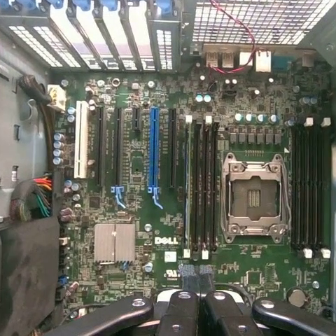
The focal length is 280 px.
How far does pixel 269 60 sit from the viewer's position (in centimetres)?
29.6

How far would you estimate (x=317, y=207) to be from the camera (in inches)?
12.42

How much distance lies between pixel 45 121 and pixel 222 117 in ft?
0.670

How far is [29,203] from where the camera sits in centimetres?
28.3

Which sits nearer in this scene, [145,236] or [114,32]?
[114,32]

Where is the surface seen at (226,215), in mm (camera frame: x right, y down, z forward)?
(68, 55, 316)

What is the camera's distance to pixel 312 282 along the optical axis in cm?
31.3

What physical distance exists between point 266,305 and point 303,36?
27.9cm

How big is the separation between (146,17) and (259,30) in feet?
0.379

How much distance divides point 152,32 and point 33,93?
12.8 cm

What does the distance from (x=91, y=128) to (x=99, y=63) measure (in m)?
0.072

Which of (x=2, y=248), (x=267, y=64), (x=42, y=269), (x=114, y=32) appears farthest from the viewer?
(x=267, y=64)

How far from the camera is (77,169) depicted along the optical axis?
31.3cm

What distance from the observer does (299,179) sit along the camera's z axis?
317mm

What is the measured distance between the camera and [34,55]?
0.287 m

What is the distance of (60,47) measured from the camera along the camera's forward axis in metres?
0.274

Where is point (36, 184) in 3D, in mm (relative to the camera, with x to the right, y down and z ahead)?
(-129, 16, 277)

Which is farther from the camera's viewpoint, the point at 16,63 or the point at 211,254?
the point at 211,254

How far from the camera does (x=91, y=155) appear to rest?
326mm

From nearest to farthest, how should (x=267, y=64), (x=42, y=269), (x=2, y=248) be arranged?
(x=2, y=248) < (x=42, y=269) < (x=267, y=64)

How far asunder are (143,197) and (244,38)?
0.204 m

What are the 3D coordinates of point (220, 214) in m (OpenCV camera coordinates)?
(0.061, 0.054, 0.317)

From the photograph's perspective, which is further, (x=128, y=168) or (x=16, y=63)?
(x=128, y=168)
